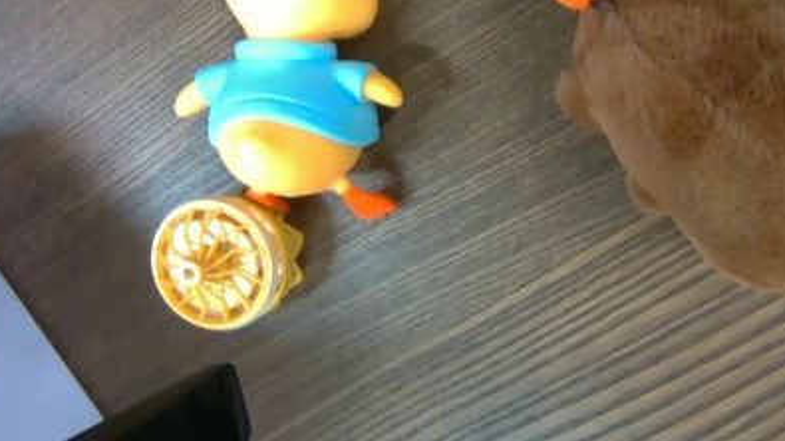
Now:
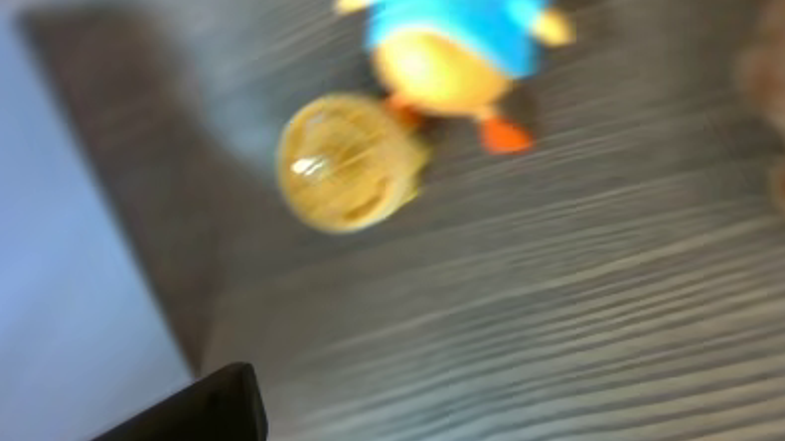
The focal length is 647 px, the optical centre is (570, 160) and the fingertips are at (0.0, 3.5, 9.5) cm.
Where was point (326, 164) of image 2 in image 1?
[198, 268]
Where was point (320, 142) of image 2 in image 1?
[188, 248]
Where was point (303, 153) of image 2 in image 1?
[174, 263]
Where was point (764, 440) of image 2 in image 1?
[685, 438]
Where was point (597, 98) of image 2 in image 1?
[452, 146]
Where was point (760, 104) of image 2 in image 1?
[587, 122]
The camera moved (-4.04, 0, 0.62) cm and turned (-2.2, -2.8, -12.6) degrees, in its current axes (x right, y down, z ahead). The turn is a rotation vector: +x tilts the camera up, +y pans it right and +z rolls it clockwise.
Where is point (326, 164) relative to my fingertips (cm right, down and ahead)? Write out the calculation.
Match in image 1: (198, 268)
Lens distortion: small
Corrected for the turn = (198, 268) rotated by (2.2, 2.8, 12.6) degrees = (229, 163)
Shift in x = 229 − 326 = -97 px
Pixels from centre = 229 − 570 = -341 px
Depth = (focal length × move right − pixels from centre × move ahead) ÷ shift = (647 × (-4.04) − (-341) × 0.62) ÷ (-97) = (-2613.88 − (-211.42)) ÷ (-97) = -2402.46 ÷ (-97) = 24.8 cm
Right of the camera = (x − centre x) × depth ÷ focal length = (326 − 570) × 24.8 ÷ 647 = -9.4 cm
Down from the camera = (y − centre y) × depth ÷ focal length = (164 − 160) × 24.8 ÷ 647 = 0.2 cm
From the fingertips = (right, down, depth) − fingertips = (-9.4, 0.2, 24.8) − (0.0, 3.5, 9.5) = (-9.4, -3.3, 15.3) cm
Between the fingers? no
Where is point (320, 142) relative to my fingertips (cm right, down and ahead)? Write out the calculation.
Match in image 1: (188, 248)
Lens distortion: small
Corrected for the turn = (188, 248) rotated by (2.2, 2.8, 12.6) degrees = (223, 142)
Shift in x = 223 − 320 = -97 px
Pixels from centre = 223 − 570 = -347 px
Depth = (focal length × move right − pixels from centre × move ahead) ÷ shift = (647 × (-4.04) − (-347) × 0.62) ÷ (-97) = (-2613.88 − (-215.14)) ÷ (-97) = -2398.74 ÷ (-97) = 24.7 cm
Right of the camera = (x − centre x) × depth ÷ focal length = (320 − 570) × 24.7 ÷ 647 = -9.5 cm
Down from the camera = (y − centre y) × depth ÷ focal length = (142 − 160) × 24.7 ÷ 647 = -0.7 cm
From the fingertips = (right, down, depth) − fingertips = (-9.5, -0.7, 24.7) − (0.0, 3.5, 9.5) = (-9.5, -4.2, 15.2) cm
Between the fingers? no
